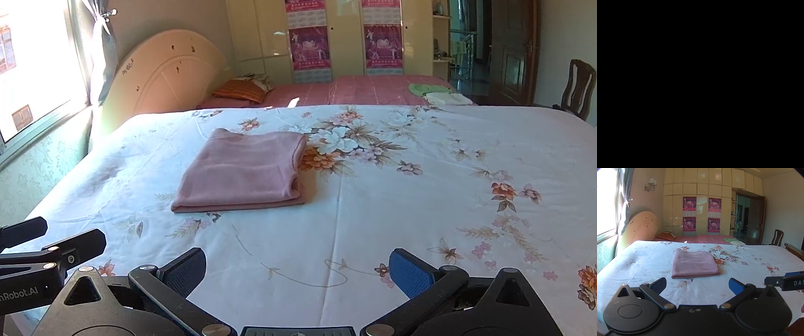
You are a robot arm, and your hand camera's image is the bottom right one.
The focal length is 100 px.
closer to camera (the bed at (758, 257) vs the pink garment at (694, 263)): pink garment
extra camera distance pixel (759, 210) compared to pixel (643, 266) (inches): 80
pixel (648, 262) distance to camera (inches): 21
distant one of pixel (773, 248), pixel (700, 240): pixel (700, 240)
pixel (662, 187) distance from viewpoint (inches): 78
sensor-to-pixel (704, 181) distance (inches): 83
